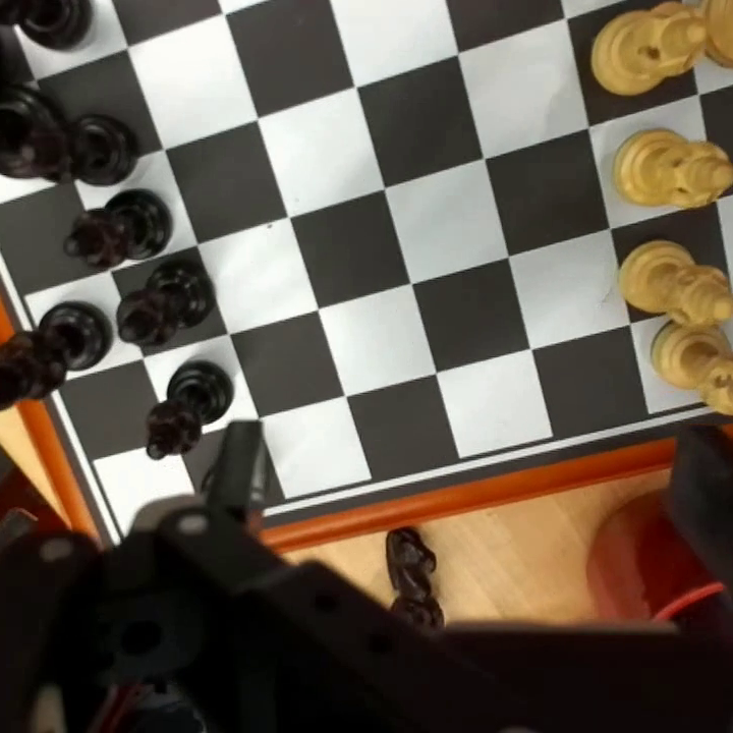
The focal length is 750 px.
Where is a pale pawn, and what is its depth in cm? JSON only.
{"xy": [700, 364], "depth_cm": 28.0}
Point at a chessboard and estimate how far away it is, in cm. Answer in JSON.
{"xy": [379, 138], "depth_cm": 28.7}
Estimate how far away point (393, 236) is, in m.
0.297
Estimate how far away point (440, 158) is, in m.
0.287
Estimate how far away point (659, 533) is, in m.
0.312
